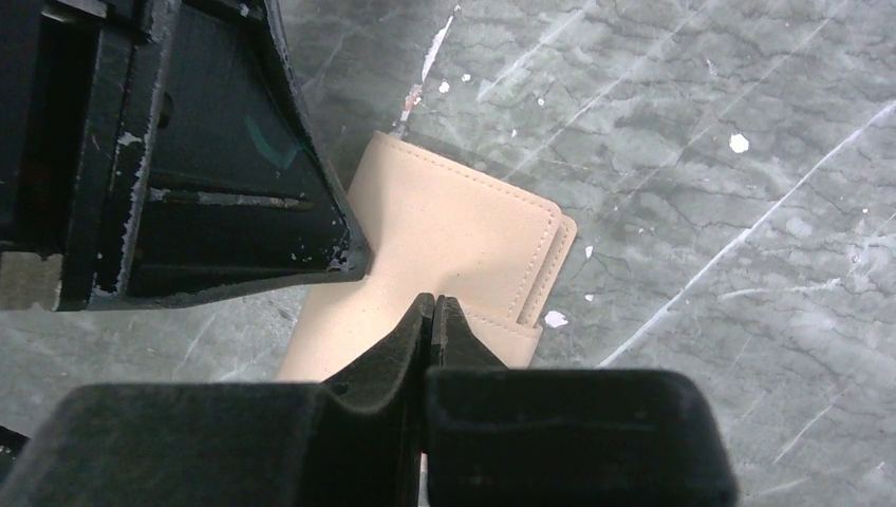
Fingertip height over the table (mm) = 27
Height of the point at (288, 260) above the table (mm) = 47
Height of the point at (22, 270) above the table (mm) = 107
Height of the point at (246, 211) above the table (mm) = 61
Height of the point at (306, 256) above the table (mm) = 42
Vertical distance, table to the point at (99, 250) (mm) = 96
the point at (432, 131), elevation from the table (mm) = 0
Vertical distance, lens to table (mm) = 174
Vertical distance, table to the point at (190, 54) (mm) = 81
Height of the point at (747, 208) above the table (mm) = 0
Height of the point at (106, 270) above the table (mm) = 94
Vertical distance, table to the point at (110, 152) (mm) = 97
